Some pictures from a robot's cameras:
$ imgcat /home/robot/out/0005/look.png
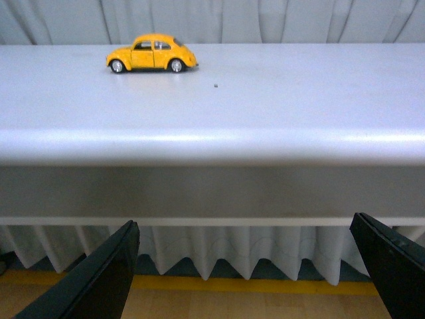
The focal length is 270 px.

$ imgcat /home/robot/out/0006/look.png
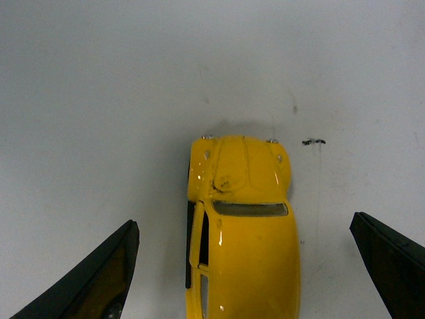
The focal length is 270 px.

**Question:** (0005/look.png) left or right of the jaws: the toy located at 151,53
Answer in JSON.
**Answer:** {"value": "left"}

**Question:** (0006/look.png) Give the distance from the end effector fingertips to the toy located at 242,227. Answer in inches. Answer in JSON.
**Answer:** {"value_in": 0.2}

